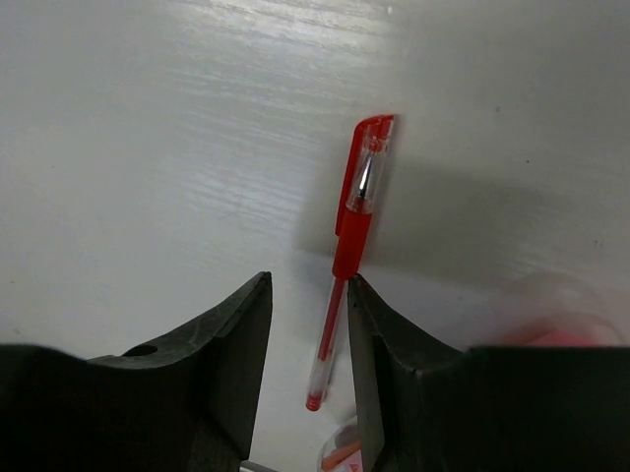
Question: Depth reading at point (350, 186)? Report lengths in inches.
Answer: About 5.8 in.

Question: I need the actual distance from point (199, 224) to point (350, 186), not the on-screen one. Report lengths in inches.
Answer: Looks like 2.8 in.

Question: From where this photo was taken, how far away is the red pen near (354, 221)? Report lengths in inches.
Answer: About 5.9 in.

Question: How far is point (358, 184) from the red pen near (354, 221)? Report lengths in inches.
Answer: They're about 0.6 in apart.

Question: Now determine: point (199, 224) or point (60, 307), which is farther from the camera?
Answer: Point (60, 307) lies farther out.

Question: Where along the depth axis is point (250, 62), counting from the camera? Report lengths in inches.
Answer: It's roughly 5.4 in from the lens.

